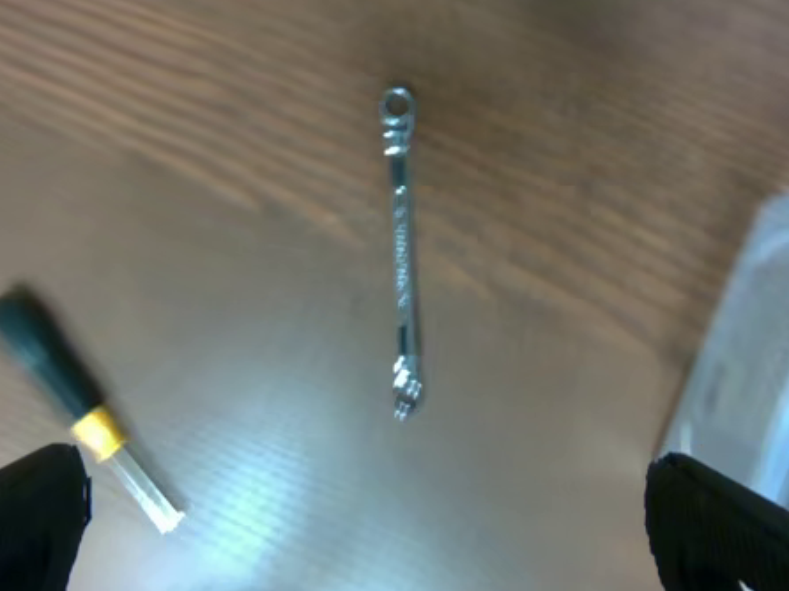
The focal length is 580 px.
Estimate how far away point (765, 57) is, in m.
0.295
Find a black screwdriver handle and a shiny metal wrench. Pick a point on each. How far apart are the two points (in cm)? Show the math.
Black screwdriver handle: at (20, 321), depth ≈ 28.8 cm
Shiny metal wrench: at (397, 103), depth ≈ 29.9 cm
Offset across the image ≈ 22.2 cm
Depth offset = 29.9 - 28.8 = 1.1 cm
Distance = sqrt(offset across the image^2 + depth offset^2) = sqrt(22.2^2 + 1.1^2) = 22.2 cm
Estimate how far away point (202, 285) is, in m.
0.302
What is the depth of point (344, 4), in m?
0.299
